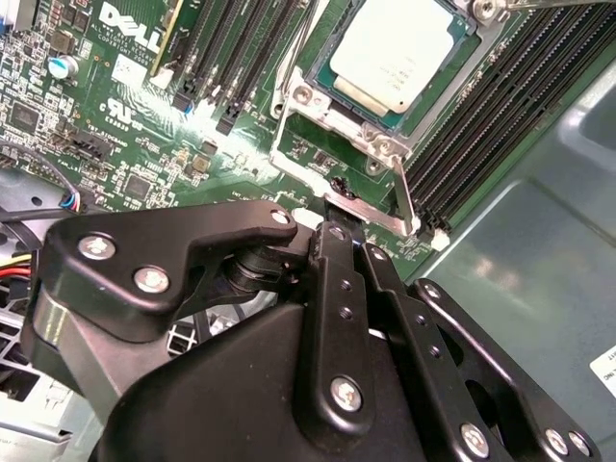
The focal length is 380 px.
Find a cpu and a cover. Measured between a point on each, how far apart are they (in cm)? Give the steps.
Cpu: pixel (390, 49), depth ≈ 16.1 cm
Cover: pixel (333, 197), depth ≈ 15.3 cm
Gap across the image ≈ 6.9 cm
Depth gap = 16.1 - 15.3 = 0.8 cm
Distance = √(gap across the image² + depth gap²) = √(6.9² + 0.8²) = 6.9 cm
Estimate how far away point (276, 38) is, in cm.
16.4
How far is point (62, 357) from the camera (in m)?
0.074
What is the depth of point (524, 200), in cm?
18.6
